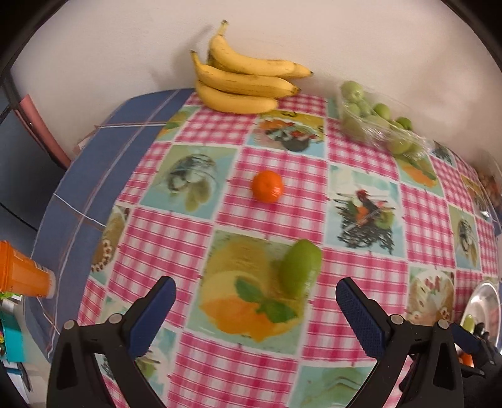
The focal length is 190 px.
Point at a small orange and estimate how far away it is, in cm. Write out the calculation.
Pixel: (267, 185)
Edges: (264, 203), (270, 170)
Apparent size = √((270 - 264)² + (203 - 170)²) = 34 px
Real size ≈ 3.7 cm
Depth = focal length × real size / apparent size = 190 × 3.7 / 34 = 20.7 cm
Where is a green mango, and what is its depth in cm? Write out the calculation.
Pixel: (300, 267)
Edges: (283, 292), (315, 245)
Apparent size = √((315 - 283)² + (292 - 245)²) = 57 px
Real size ≈ 5.2 cm
Depth = focal length × real size / apparent size = 190 × 5.2 / 57 = 17.3 cm
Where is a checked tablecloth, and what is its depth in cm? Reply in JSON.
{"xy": [276, 370], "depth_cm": 14.8}
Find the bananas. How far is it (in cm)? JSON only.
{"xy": [244, 86], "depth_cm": 26.5}
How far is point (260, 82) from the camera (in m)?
0.254
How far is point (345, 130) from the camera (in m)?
0.263
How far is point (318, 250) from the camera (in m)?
0.172
